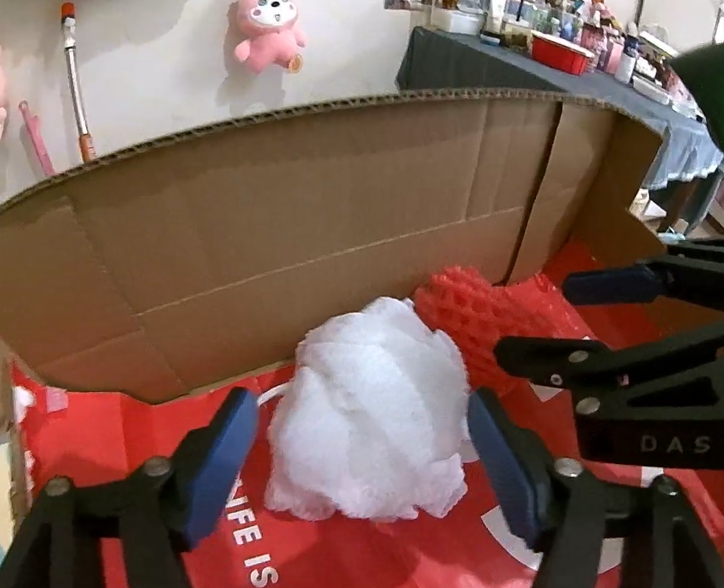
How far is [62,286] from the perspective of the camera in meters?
0.108

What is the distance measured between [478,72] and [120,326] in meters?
0.888

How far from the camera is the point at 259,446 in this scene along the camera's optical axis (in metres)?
0.173

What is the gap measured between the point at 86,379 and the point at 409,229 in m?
0.176

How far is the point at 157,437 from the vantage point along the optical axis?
0.166 metres

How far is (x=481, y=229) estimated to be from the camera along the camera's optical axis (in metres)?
0.195

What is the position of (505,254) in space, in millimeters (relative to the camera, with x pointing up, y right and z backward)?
(25, 91, -223)

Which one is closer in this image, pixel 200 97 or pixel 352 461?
pixel 352 461

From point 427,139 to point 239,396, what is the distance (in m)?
0.116

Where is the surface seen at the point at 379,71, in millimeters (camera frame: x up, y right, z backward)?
(662, 52, -973)

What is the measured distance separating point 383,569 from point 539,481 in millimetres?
112

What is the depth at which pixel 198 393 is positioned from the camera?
18.9 centimetres

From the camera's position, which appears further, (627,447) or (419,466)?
(419,466)

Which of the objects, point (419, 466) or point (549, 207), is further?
point (549, 207)

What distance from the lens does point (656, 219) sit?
1.327m

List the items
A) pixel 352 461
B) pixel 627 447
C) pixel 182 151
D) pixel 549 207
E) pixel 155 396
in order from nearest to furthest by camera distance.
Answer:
pixel 627 447 → pixel 182 151 → pixel 352 461 → pixel 155 396 → pixel 549 207

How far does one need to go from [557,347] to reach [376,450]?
7.6 cm

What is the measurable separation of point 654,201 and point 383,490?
1.828 metres

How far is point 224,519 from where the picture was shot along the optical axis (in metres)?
0.147

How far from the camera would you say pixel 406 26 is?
0.886m

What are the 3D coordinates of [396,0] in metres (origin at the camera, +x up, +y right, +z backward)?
(0.827, 0.097, -0.811)

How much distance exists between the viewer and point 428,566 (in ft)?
0.443

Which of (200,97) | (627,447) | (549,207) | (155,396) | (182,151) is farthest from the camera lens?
(200,97)
